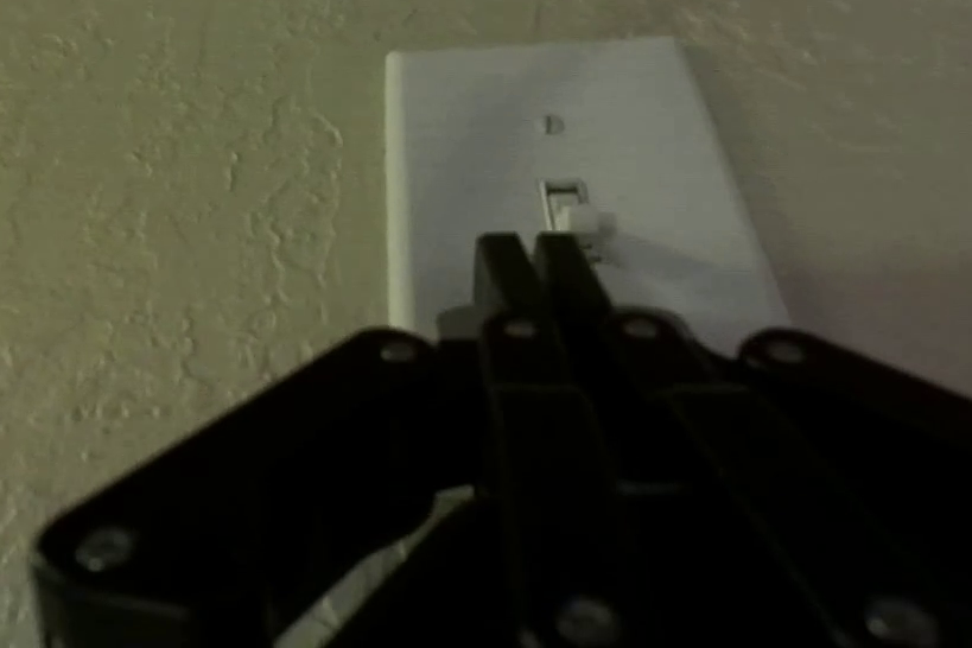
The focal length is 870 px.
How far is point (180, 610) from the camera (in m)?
0.09
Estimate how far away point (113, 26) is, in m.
0.27
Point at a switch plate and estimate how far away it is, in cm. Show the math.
Pixel: (520, 169)
Endpoints: (386, 196), (740, 192)
Span in pixels = sqrt((740 - 386)^2 + (196 - 192)^2) = 354 px
True span ≈ 8.2 cm
Distance = focal length * true span / span in pixels = 870 * 8.2 / 354 = 20.2 cm
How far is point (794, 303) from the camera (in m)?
0.18
